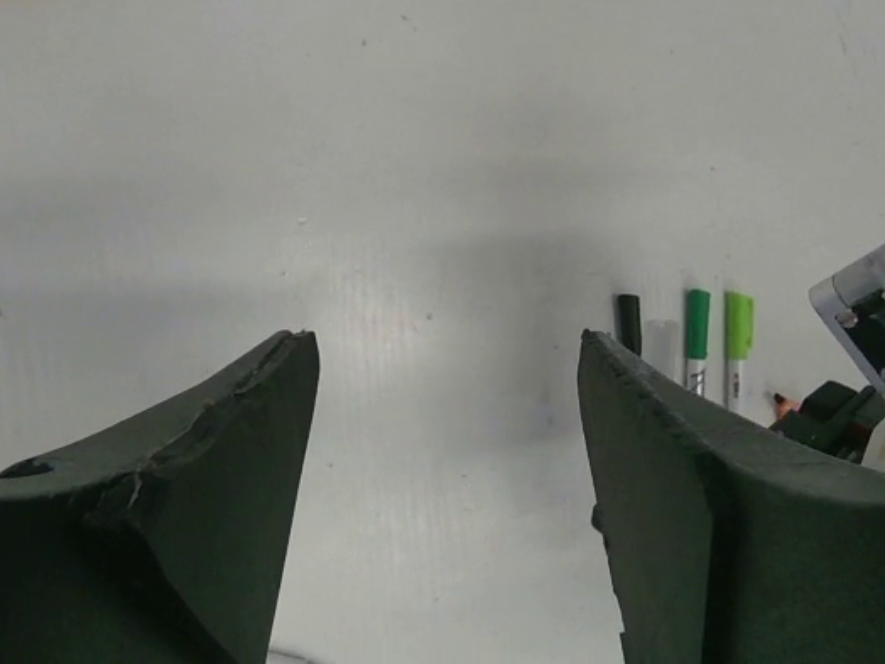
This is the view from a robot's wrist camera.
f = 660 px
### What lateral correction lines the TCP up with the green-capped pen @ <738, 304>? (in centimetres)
Right by 17.9 centimetres.

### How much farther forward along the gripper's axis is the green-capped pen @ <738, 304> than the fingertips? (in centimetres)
16.2 centimetres.

